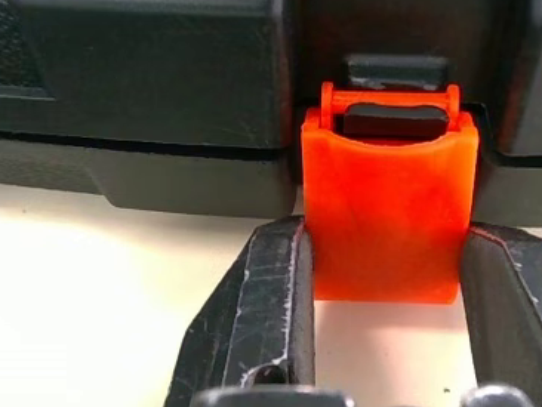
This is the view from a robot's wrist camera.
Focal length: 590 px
How wide should I open the fingers to get around the small orange latch at (385, 216)?

Close to 1.1 inches.

